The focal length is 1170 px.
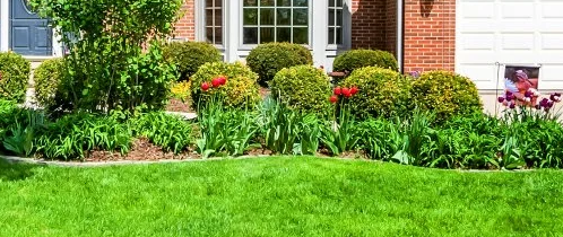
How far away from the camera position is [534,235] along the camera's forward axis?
742cm

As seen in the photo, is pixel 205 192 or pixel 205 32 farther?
pixel 205 32

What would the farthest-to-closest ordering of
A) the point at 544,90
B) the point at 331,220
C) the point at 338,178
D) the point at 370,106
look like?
the point at 544,90 > the point at 370,106 > the point at 338,178 > the point at 331,220

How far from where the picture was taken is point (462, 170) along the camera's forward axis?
33.0ft

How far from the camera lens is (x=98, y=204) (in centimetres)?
832

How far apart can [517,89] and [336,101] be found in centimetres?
184

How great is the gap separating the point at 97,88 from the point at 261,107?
161 centimetres

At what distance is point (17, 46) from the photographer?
20.8 m

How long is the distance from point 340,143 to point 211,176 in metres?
1.90

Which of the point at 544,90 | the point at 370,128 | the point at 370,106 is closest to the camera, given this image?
the point at 370,128

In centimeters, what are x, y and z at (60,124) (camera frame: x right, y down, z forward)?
(-200, 6, 1067)

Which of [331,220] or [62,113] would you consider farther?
[62,113]

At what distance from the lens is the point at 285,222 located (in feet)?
25.4

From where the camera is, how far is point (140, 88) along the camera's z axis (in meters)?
11.5

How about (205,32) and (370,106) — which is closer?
(370,106)

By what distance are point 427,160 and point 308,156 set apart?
1064 millimetres

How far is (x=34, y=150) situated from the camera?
10.6m

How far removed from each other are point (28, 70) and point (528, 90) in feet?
22.1

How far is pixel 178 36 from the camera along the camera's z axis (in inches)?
805

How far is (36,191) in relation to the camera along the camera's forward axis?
8814mm

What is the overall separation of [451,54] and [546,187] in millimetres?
10204

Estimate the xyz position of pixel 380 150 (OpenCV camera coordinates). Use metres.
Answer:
(0.90, 0.29, 10.61)

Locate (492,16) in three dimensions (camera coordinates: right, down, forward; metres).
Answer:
(3.48, -1.69, 19.38)
